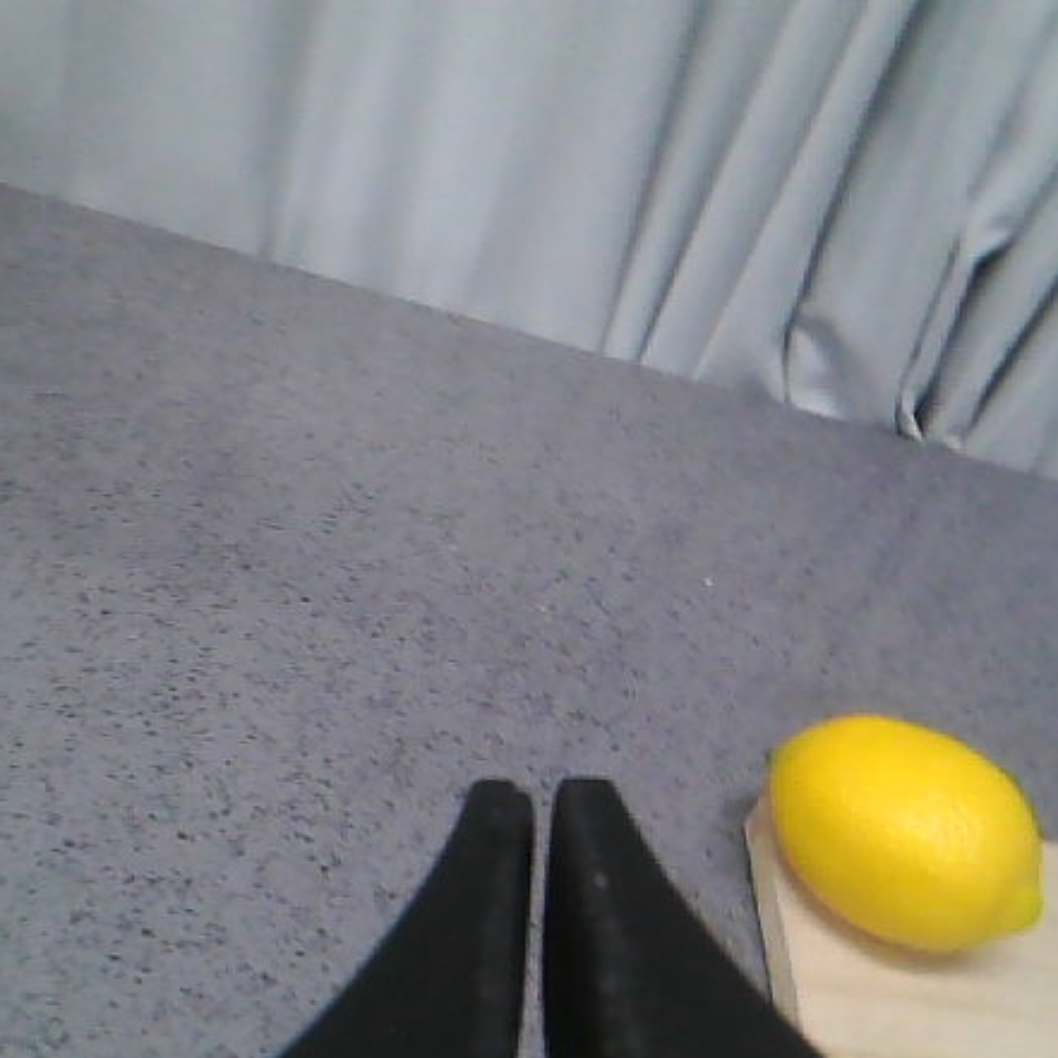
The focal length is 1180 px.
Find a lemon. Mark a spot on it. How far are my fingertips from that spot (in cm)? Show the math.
Where the fingertips would meet: pixel (541, 864), depth ≈ 11.6 cm
Lemon: pixel (905, 828), depth ≈ 35.5 cm
Ahead = object depth - fingertip depth = 35.5 - 11.6 = 23.9 cm
Right of the fingertips ≈ 10.8 cm
Down from the fingertips ≈ 5.7 cm
Distance = √(ahead² + right² + down²) = √(23.9² + 10.8² + 5.7²) = 26.8 cm
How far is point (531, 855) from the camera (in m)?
0.098
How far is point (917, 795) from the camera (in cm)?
35.8
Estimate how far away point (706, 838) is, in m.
0.424
